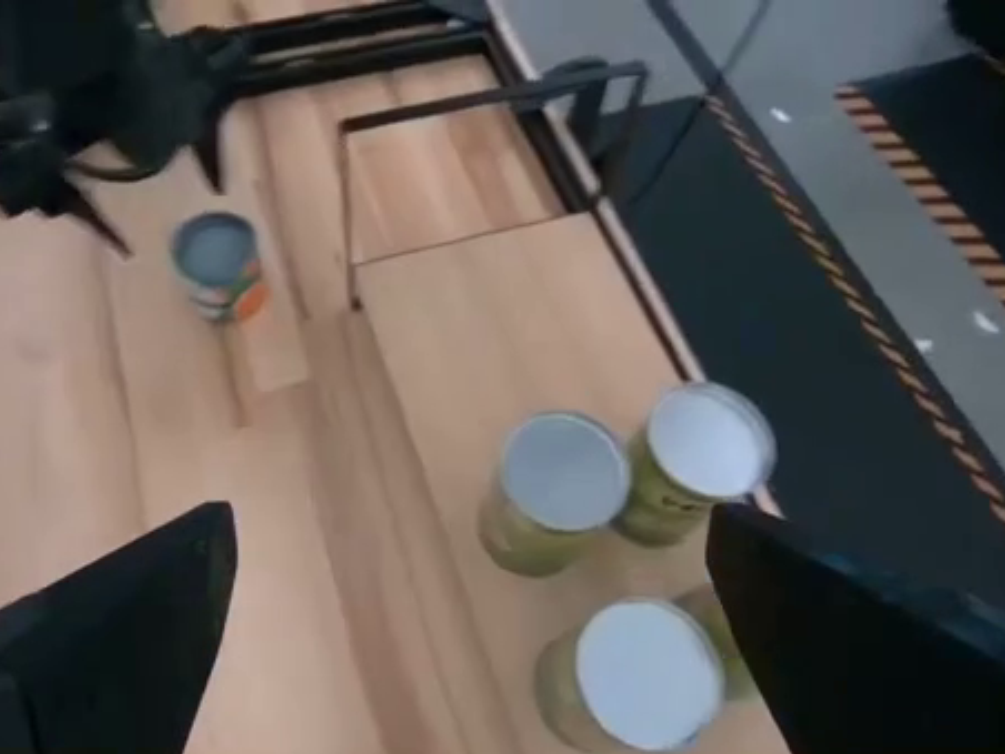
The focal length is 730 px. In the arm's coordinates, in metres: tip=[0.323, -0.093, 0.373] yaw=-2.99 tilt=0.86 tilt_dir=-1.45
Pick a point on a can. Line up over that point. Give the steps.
Can: pixel (561, 485)
Going straight down, the gripper lands at: (410, 739)
Offset right in the picture ~ 0.071 m
Offset up in the picture ~ 0.109 m
Picture right, in the arm's axes = (cos(yaw), sin(yaw)) = (cos(-2.99), sin(-2.99)) = (-0.989, -0.151)
Picture up, in the arm's axes = (-sin(yaw), cos(yaw)) = (0.151, -0.989)
Move = offset right * picture right + offset up * picture up = 0.071 * (-0.989, -0.151) + 0.109 * (0.151, -0.989) = (-0.054, -0.119) m
Goal = tip + move = (0.323, -0.093) + (-0.054, -0.119) = (0.269, -0.212) m
Length of the move = sqrt((-0.054)**2 + (-0.119)**2) = 0.131 m
Lined up already (within 0.02 m)? 0.131 >= 0.02, so no
